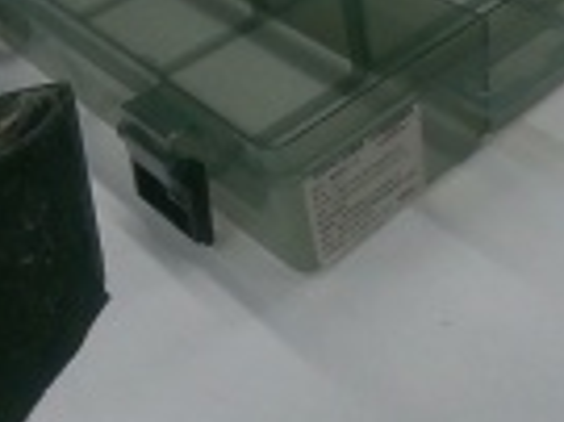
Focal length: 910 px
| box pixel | <286, 6> |
